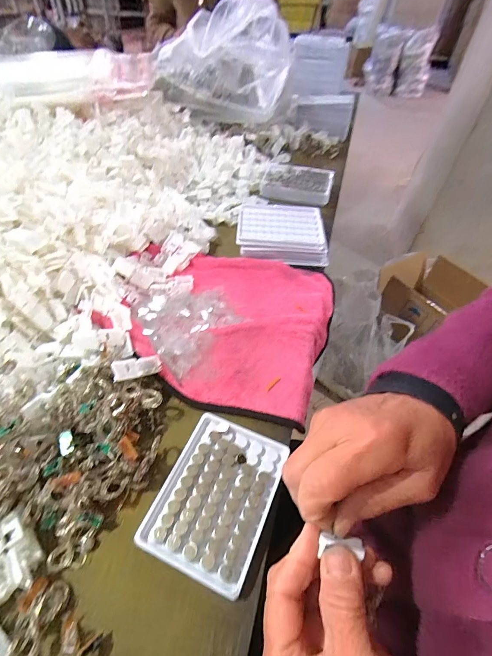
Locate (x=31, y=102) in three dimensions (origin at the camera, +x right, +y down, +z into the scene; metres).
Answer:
(-0.353, -0.366, 0.549)

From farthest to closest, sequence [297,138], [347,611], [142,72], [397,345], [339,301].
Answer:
[339,301] > [397,345] > [297,138] > [142,72] > [347,611]

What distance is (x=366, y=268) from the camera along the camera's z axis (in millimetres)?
1738

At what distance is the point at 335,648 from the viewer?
0.163 m

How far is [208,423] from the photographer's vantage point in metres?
0.333

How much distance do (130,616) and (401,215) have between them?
6.575ft

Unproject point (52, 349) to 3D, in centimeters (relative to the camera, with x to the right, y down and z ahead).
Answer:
(-22.1, 2.6, 36.2)

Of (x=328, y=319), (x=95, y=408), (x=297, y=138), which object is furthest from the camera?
(x=297, y=138)

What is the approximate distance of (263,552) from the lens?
10.47 inches

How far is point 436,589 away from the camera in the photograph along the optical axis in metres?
0.204

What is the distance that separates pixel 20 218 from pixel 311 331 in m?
0.382

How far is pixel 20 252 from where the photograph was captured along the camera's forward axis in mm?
370

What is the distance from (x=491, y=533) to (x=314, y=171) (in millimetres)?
657

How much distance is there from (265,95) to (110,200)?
0.388m

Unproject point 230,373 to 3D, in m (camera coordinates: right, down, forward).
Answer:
(-0.019, 0.056, 0.384)

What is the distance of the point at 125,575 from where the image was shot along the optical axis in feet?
0.815

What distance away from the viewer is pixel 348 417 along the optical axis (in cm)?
21.4

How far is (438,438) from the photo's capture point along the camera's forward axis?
0.679ft

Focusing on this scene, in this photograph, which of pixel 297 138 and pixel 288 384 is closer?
pixel 288 384

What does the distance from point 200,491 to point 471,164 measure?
1.548m

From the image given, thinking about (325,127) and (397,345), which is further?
(397,345)

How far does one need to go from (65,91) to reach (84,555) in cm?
70.0
